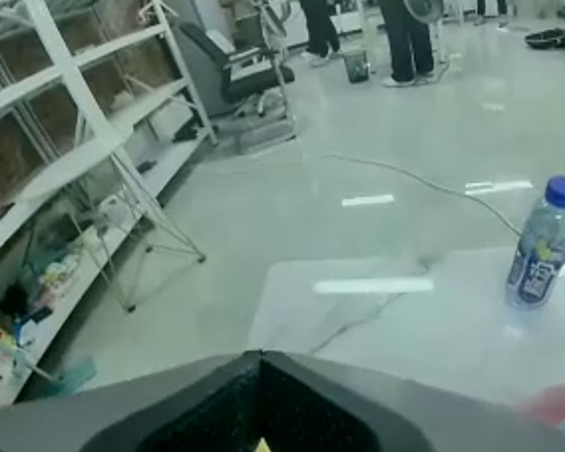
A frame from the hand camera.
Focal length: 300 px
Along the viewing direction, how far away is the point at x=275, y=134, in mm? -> approx. 2239 mm
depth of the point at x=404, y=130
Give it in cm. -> approx. 174.1 cm
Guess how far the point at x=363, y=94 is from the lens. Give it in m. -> approx. 2.382 m
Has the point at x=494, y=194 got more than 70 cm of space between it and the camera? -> yes
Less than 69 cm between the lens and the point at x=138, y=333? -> no
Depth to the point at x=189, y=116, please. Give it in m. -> approx. 3.098 m
